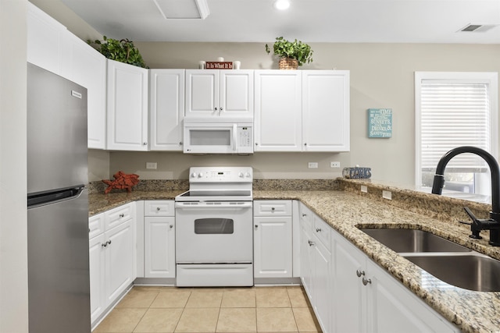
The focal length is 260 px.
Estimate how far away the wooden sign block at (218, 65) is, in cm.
290.4
